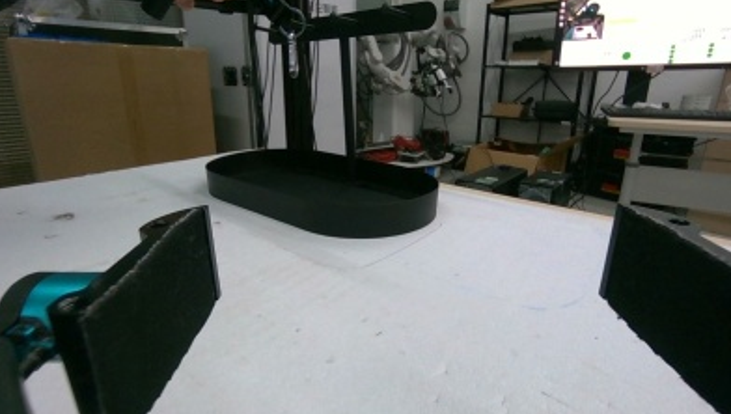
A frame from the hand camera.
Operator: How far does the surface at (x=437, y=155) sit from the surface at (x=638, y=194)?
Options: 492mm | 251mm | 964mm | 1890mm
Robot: 1890mm
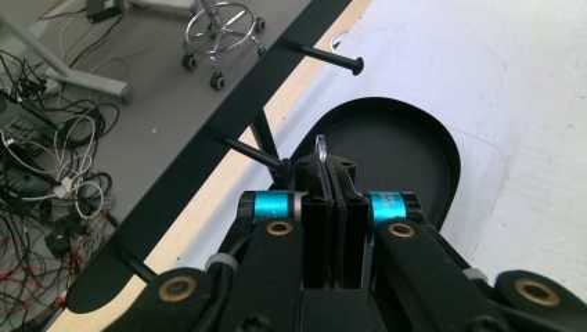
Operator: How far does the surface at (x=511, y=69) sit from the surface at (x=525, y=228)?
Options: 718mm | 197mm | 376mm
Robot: 197mm
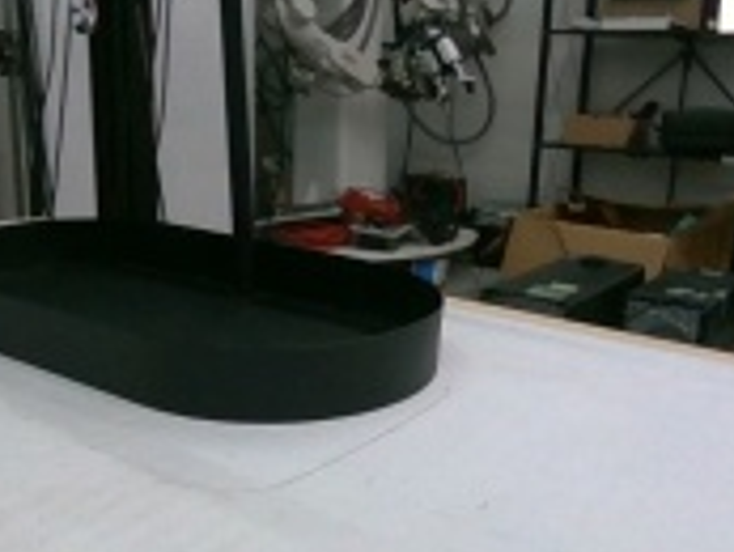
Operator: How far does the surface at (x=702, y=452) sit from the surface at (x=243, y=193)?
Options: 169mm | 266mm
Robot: 266mm
